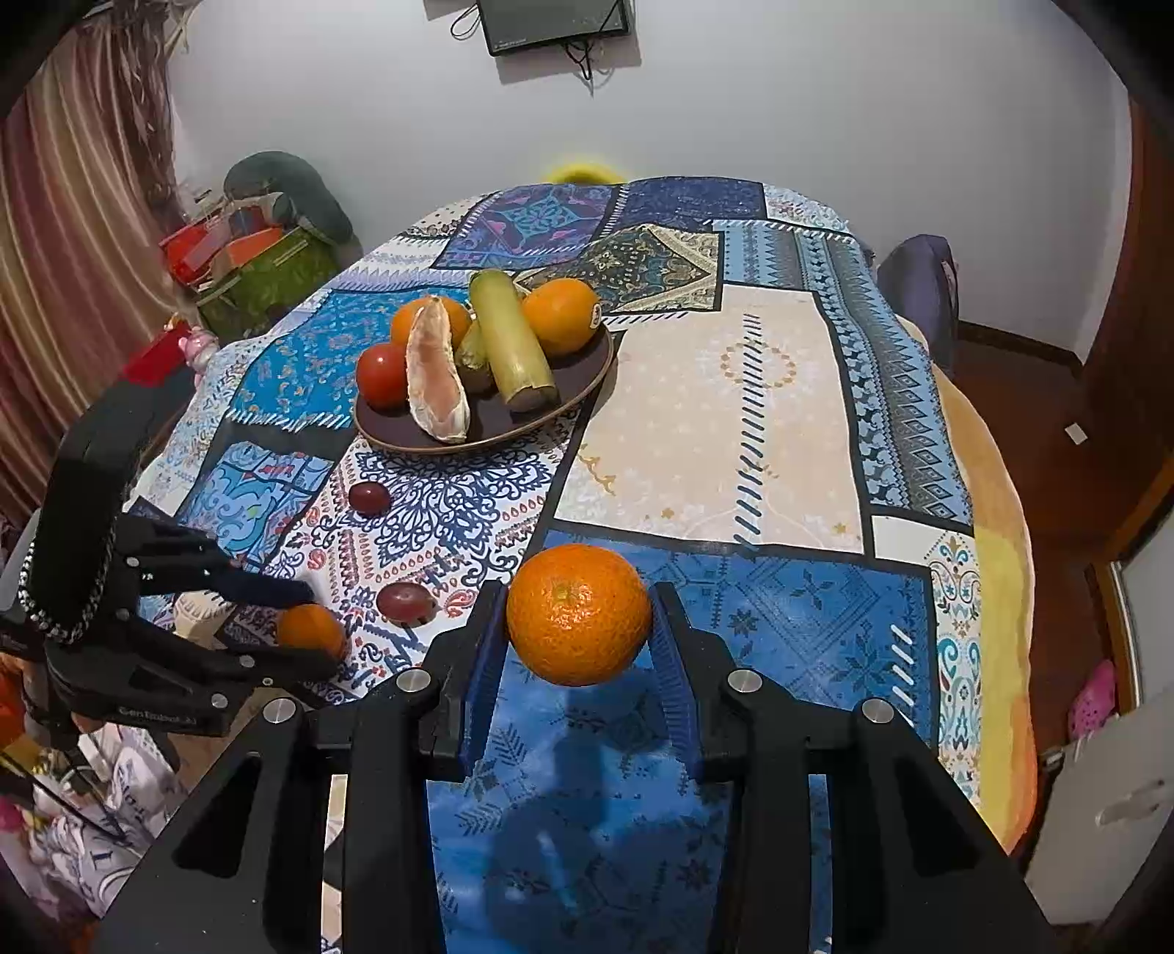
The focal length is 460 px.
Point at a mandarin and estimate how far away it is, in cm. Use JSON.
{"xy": [579, 615], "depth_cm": 10.1}
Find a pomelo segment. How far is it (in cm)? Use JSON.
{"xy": [435, 382], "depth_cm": 27.0}
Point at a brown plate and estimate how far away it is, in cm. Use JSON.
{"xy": [587, 367], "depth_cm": 29.9}
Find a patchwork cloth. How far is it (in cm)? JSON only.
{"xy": [734, 412], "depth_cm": 26.3}
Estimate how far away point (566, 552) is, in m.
0.114
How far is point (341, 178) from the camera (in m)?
1.204
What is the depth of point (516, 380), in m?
0.258
